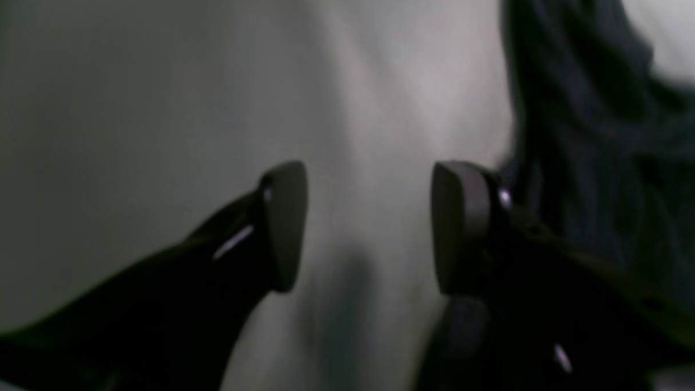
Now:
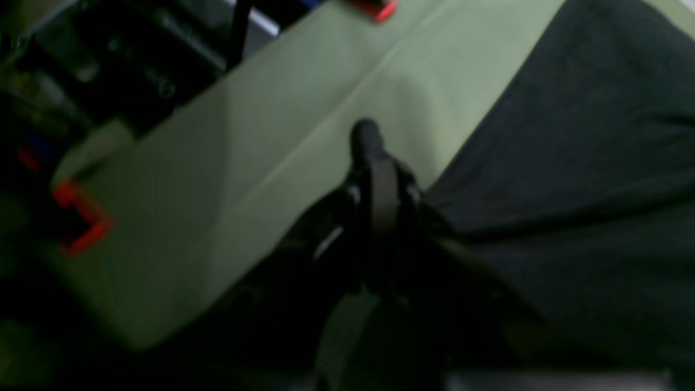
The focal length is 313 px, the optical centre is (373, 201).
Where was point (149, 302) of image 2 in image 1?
out of view
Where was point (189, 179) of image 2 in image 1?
out of view
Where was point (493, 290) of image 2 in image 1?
on the gripper
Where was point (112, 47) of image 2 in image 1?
out of view
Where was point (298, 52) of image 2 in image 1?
out of view
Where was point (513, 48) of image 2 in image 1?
out of view
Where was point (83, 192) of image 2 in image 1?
out of view
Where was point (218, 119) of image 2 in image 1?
out of view
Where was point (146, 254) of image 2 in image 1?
out of view
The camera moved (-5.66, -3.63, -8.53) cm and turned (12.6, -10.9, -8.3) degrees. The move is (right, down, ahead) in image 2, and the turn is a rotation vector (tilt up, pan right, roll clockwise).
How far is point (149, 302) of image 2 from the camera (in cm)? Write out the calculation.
Same point in image 1: out of view, so can't triangulate
Estimated depth ≈ 22.2 cm
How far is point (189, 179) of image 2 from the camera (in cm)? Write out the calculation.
Same point in image 1: out of view, so can't triangulate
Estimated depth ≈ 25.8 cm
